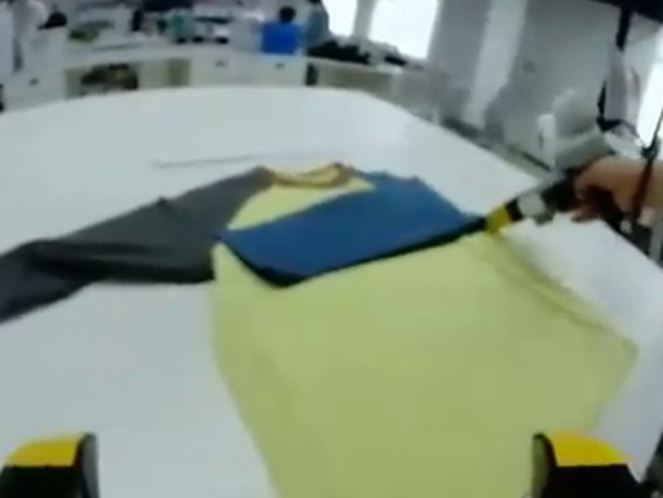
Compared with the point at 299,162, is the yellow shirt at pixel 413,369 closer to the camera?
Yes.
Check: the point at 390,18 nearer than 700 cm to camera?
Yes.
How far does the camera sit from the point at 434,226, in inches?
16.0 in.
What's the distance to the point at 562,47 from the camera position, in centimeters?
338.5 cm.
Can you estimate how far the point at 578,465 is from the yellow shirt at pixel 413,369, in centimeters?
17.5 cm.
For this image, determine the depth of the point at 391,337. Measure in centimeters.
26.4 cm.
